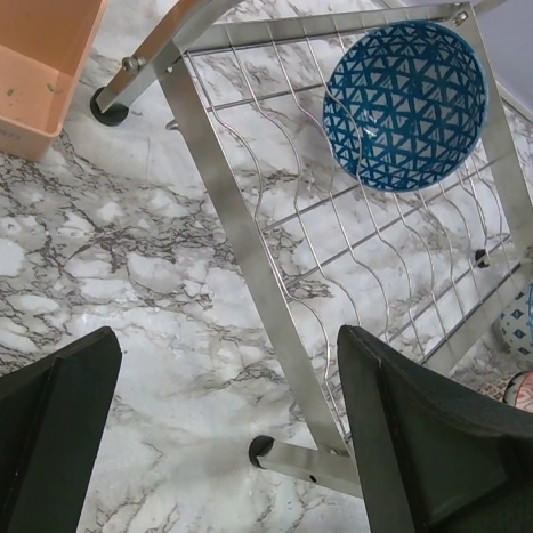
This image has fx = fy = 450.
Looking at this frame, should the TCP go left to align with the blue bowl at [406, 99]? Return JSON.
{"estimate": false}
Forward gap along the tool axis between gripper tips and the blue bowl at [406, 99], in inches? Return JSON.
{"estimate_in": 10.1}
